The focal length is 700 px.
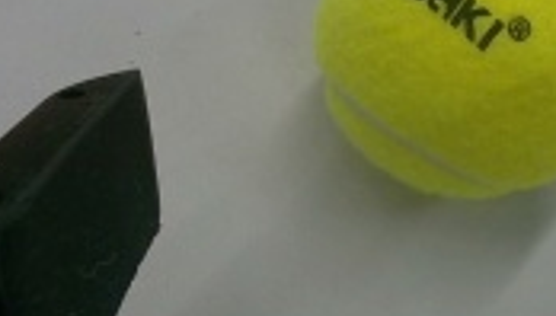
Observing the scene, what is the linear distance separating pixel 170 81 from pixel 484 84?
0.274 ft

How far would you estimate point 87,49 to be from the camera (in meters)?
0.177

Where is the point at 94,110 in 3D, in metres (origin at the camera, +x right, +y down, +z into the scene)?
(-0.023, -0.006, 0.092)

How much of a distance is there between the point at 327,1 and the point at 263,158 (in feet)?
0.142

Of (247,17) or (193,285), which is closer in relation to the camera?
(193,285)

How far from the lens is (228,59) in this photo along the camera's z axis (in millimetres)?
178

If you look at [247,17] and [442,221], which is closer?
[442,221]

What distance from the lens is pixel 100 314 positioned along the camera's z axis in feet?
0.294

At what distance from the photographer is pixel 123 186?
0.317 ft

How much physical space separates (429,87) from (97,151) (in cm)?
6.0

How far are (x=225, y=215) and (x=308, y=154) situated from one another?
2.5 centimetres

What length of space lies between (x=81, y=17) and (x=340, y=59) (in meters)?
0.077

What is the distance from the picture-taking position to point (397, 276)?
0.157m

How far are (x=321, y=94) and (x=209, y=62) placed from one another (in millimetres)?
29

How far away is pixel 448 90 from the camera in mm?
121

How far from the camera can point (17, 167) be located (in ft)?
0.265

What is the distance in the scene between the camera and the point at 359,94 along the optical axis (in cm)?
13.4

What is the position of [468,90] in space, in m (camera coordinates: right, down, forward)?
(0.034, -0.012, 0.120)

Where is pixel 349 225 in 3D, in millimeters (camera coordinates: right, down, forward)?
(17, 16, 162)

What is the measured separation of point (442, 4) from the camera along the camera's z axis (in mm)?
119
